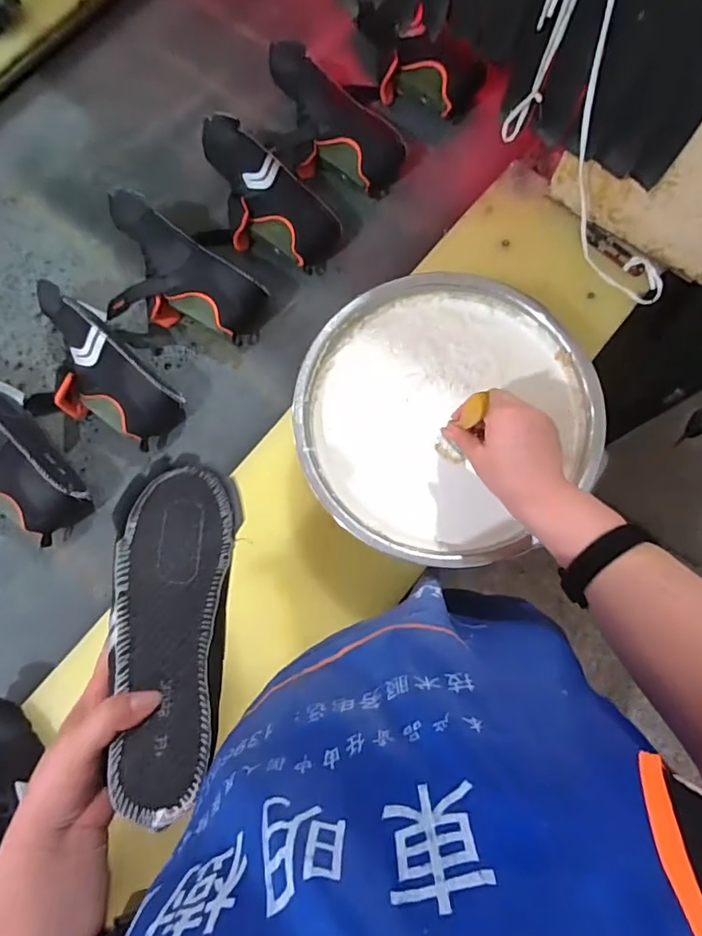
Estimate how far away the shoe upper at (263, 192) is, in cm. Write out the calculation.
Edge pixels: (203, 124), (335, 252)
True size ~ 27.8 cm
Size in pixels = sqrt((335 - 203)**2 + (252 - 124)**2) = 184 px
Focal length ~ 490 px
Depth = focal length * true size / size in pixels = 490 * 27.8 / 184 = 74.0 cm
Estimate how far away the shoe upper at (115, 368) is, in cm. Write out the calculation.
Edge pixels: (37, 281), (177, 427)
True size ~ 28.0 cm
Size in pixels = sqrt((177 - 37)**2 + (427 - 281)**2) = 202 px
Depth = focal length * true size / size in pixels = 490 * 28.0 / 202 = 67.9 cm
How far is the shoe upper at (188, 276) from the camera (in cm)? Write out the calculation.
Edge pixels: (109, 301), (268, 300)
True size ~ 22.6 cm
Size in pixels = sqrt((268 - 109)**2 + (301 - 300)**2) = 159 px
Depth = focal length * true size / size in pixels = 490 * 22.6 / 159 = 69.6 cm
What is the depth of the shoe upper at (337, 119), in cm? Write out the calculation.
Edge pixels: (268, 54), (400, 173)
True size ~ 27.8 cm
Size in pixels = sqrt((400 - 268)**2 + (173 - 54)**2) = 178 px
Depth = focal length * true size / size in pixels = 490 * 27.8 / 178 = 76.5 cm
